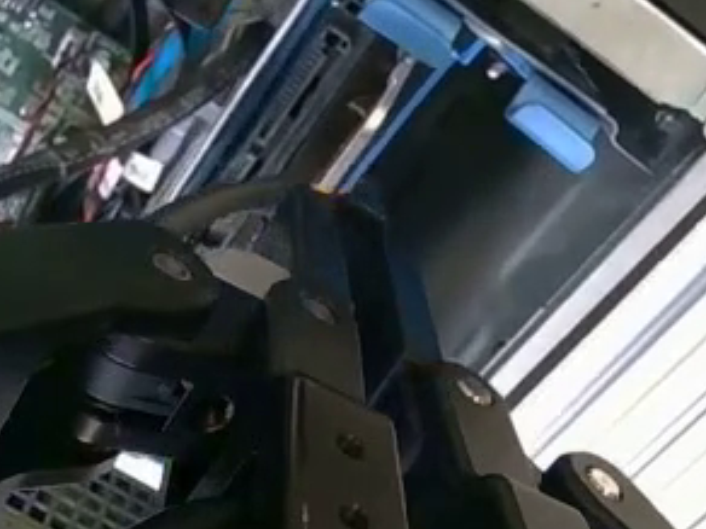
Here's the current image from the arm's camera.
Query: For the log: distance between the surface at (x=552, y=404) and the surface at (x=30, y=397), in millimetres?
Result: Roughly 305 mm.
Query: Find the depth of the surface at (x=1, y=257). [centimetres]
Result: Roughly 9.6 cm.
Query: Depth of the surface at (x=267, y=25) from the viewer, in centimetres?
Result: Roughly 17.6 cm.
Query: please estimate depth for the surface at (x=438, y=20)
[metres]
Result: Roughly 0.162 m.
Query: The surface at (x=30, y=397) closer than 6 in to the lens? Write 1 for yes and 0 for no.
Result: 1
